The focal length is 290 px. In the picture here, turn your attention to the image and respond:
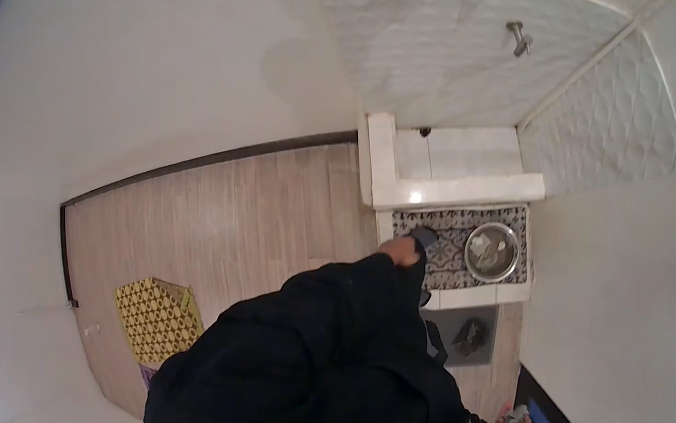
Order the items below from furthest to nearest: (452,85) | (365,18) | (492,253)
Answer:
(492,253), (452,85), (365,18)

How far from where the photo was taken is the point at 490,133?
1.259 m

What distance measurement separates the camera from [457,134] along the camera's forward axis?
1.291 meters

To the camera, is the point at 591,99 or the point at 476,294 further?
the point at 476,294

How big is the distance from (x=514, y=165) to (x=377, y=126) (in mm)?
741

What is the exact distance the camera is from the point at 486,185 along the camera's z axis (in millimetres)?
1127

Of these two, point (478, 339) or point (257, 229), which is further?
point (257, 229)

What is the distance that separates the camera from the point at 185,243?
1.642m

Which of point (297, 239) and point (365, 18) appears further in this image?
point (297, 239)

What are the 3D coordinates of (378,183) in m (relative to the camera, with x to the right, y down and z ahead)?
(0.168, -0.114, 1.172)

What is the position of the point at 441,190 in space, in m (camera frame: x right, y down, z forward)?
(0.435, -0.089, 1.150)

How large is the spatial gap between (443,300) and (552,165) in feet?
2.647

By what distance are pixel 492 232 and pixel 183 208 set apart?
1791 millimetres

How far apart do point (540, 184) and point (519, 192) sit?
0.356ft

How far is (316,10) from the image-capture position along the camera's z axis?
54.1cm

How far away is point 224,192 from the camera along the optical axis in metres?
1.608

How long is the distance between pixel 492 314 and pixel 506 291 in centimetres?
14.7

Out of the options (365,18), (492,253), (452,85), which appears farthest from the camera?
(492,253)

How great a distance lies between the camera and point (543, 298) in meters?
0.970

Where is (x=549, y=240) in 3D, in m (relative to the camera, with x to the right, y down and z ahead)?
(0.886, 0.115, 0.954)

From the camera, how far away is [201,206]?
5.315 feet

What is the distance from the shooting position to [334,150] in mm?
1535

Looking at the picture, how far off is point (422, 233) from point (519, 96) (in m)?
0.750
